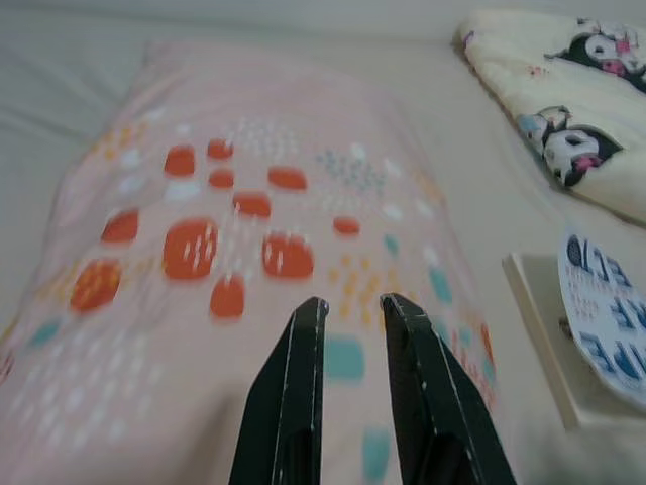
Question: How far from the camera would you say the spot at pixel column 115, row 328 is in cm? Leave out the unit.
Answer: 23.0

Question: How far from the camera would you say the spot at pixel column 498, row 190 is in cm? Leave out the unit.
Answer: 60.2

Question: How far from the camera would you say the spot at pixel column 135, row 359 is in cm? Leave out the unit.
Answer: 22.0

Question: How far from the camera would you say the spot at pixel column 444, row 117 is in cm? Leave out the unit.
Answer: 73.4

Question: How far from the camera would you say the spot at pixel column 509, row 189 is in cm? Leave out the unit.
Answer: 60.7

Question: How far from the camera would you say the spot at pixel column 630, row 284 is in cm? Leave out the unit.
Answer: 49.7

